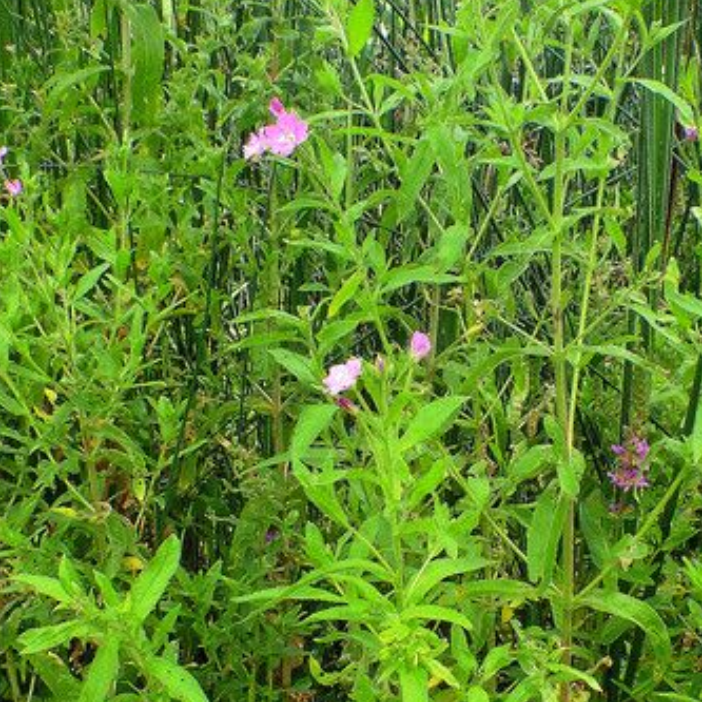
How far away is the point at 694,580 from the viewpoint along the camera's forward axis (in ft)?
3.39

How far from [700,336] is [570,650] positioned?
10.0 inches

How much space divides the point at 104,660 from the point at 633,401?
1.81ft

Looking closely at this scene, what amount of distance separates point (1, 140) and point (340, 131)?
1.25ft

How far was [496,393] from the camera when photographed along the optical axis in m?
1.18

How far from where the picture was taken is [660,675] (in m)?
1.08

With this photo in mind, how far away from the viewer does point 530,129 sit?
159 centimetres

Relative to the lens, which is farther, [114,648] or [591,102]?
[591,102]

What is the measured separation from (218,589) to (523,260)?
0.39 metres

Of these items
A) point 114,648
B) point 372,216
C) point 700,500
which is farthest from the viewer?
point 372,216

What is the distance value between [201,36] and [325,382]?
1.62 ft

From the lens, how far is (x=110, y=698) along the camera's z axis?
101cm

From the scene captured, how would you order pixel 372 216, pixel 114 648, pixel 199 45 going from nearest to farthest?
1. pixel 114 648
2. pixel 199 45
3. pixel 372 216

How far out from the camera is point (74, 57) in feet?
4.46

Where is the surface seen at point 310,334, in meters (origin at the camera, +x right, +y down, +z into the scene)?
(-0.03, -0.01, 1.06)

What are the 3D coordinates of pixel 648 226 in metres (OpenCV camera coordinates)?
(0.26, -0.11, 1.37)

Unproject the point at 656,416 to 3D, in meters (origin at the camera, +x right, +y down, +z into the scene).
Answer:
(0.25, 0.05, 1.29)

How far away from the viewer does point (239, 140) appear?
1.53 m

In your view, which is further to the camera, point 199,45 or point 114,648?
point 199,45

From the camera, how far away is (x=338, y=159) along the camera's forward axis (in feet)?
3.60

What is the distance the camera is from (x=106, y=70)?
4.71 ft

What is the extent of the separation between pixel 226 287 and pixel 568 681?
0.56 meters

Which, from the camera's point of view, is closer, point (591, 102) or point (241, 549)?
point (241, 549)
